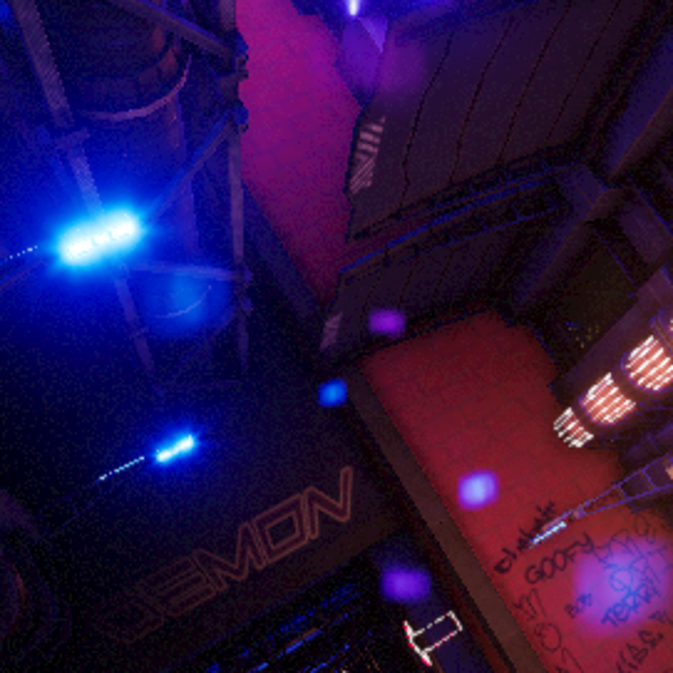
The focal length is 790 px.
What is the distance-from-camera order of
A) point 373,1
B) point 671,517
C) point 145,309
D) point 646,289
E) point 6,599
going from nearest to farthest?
point 6,599 → point 646,289 → point 145,309 → point 671,517 → point 373,1

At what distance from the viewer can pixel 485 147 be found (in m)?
11.4

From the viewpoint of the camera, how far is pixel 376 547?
1692cm

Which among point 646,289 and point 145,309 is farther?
point 145,309

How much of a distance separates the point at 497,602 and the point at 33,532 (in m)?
8.54

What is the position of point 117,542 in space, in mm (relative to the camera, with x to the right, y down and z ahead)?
(-4479, 4368, 16432)

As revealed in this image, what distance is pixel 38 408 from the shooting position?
1778cm

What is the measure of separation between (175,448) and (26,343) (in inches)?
196

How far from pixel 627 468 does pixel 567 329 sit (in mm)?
3147

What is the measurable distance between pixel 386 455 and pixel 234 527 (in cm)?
378

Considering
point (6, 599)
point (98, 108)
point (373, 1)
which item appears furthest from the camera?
point (373, 1)

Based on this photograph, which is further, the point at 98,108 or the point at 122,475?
the point at 122,475

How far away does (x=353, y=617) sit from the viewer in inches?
813

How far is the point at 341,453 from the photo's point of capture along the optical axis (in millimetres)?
17603

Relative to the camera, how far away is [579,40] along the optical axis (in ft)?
33.3

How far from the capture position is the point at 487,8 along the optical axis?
865 cm

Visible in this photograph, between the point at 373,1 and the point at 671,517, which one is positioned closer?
the point at 671,517

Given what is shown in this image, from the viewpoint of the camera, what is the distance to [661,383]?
12674mm

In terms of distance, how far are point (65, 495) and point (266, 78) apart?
10275 millimetres

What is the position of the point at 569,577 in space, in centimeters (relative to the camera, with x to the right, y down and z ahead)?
(463, 480, 1491)

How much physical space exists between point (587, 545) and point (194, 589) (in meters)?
8.04

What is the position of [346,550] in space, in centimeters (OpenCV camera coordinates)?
(25, 462, 1648)

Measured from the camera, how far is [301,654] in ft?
66.1
